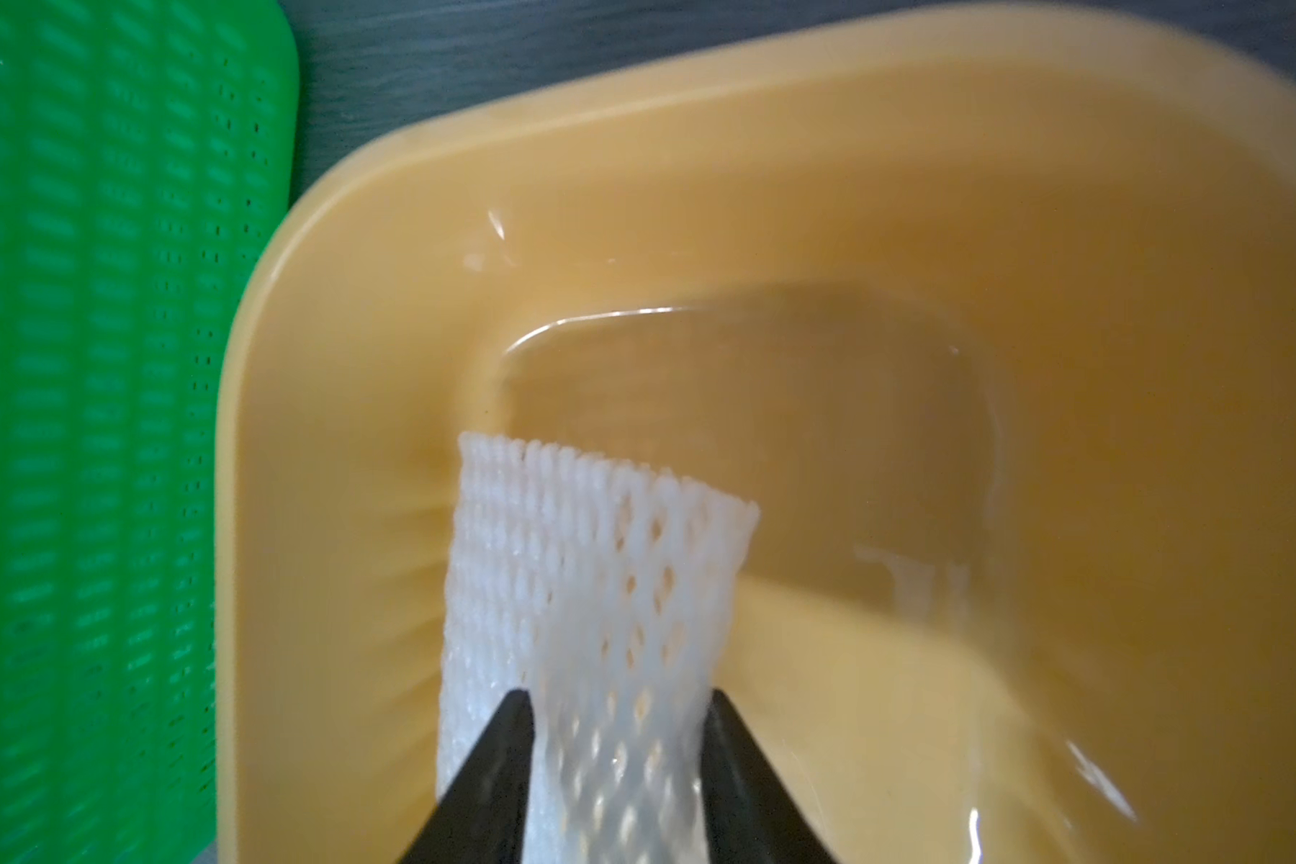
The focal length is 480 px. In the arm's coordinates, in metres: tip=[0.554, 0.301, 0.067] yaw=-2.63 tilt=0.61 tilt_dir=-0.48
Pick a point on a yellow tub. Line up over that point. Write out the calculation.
Yellow tub: at (706, 135)
Spot straight below the gripper: (626, 712)
Error right in the image: about 0.021 m
Error up in the image: about 0.089 m
Image right, in the arm's axes = (cos(yaw), sin(yaw)) = (cos(-2.63), sin(-2.63)) = (-0.872, -0.490)
Image up, in the arm's axes = (-sin(yaw), cos(yaw)) = (0.490, -0.872)
Move = error right * image right + error up * image up = 0.021 * (-0.872, -0.490) + 0.089 * (0.490, -0.872) = (0.025, -0.088) m
Goal = tip + move = (0.554, 0.301) + (0.025, -0.088) = (0.579, 0.213) m
Length of the move = sqrt(0.025^2 + (-0.088)^2) = 0.091 m
Lined up already (within 0.02 m)? 0.091 >= 0.02, so no
